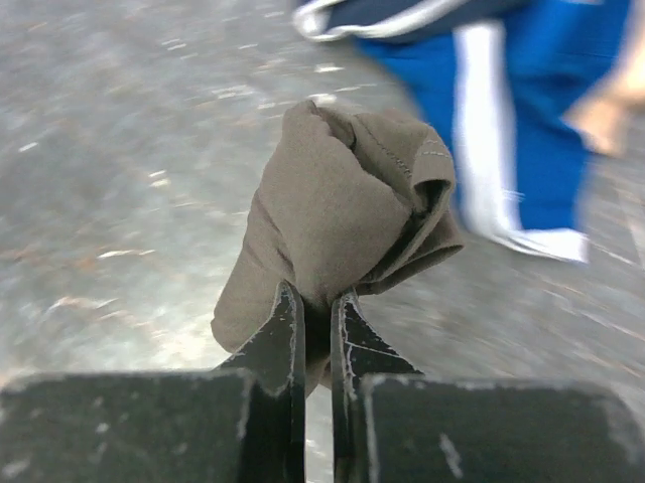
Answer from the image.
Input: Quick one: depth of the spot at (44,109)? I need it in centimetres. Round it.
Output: 33 centimetres
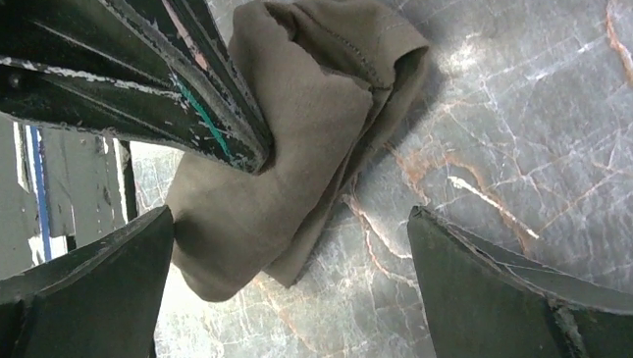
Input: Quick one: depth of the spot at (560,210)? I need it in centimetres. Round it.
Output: 14 centimetres
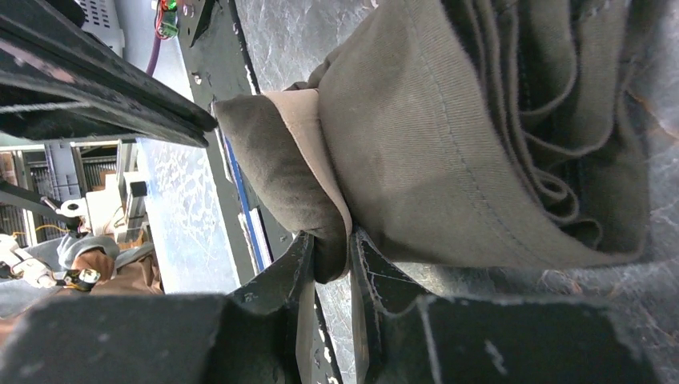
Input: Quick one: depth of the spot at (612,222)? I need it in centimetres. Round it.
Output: 8 centimetres
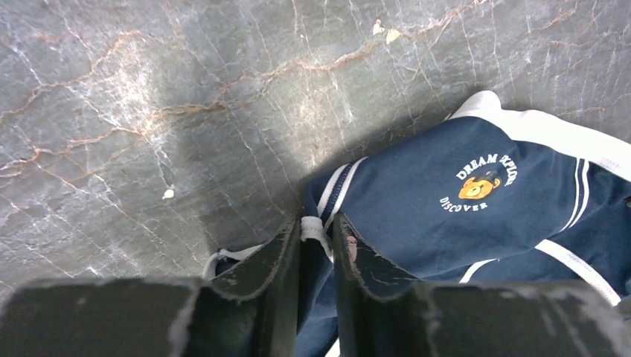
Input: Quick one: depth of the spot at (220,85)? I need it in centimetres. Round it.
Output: 12 centimetres
